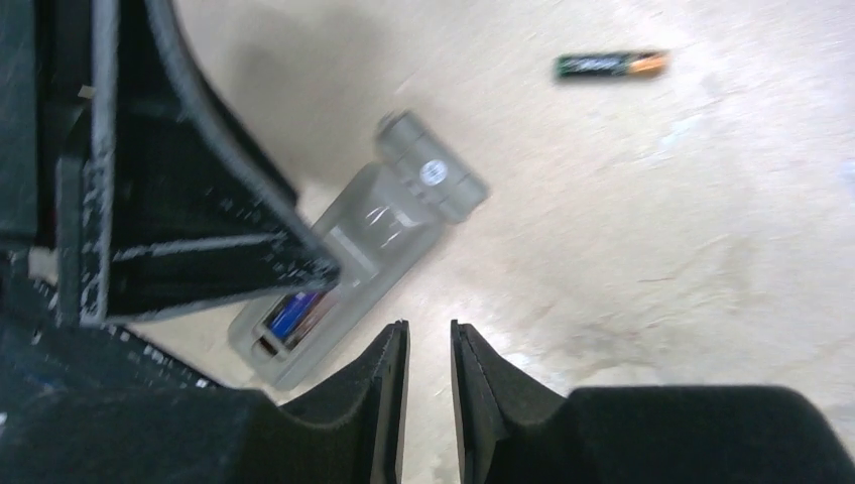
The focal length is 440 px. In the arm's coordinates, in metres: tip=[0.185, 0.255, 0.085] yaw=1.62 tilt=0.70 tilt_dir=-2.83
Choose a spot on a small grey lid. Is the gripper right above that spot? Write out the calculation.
Small grey lid: pixel (432, 170)
Going straight down, the gripper lands at: (464, 279)
Error right in the image ≈ -0.015 m
Error up in the image ≈ 0.054 m
Image right, in the arm's axes = (cos(yaw), sin(yaw)) = (cos(1.62), sin(1.62)) = (-0.049, 0.999)
Image up, in the arm's axes = (-sin(yaw), cos(yaw)) = (-0.999, -0.049)
Move = error right × image right + error up × image up = -0.015 × (-0.049, 0.999) + 0.054 × (-0.999, -0.049) = (-0.053, -0.018) m
Target = tip + move = (0.185, 0.255) + (-0.053, -0.018) = (0.132, 0.237) m
Distance to move = √((-0.053)² + (-0.018)²) = 0.056 m
Lined up (within 0.02 m)? 0.056 ≥ 0.02, so no
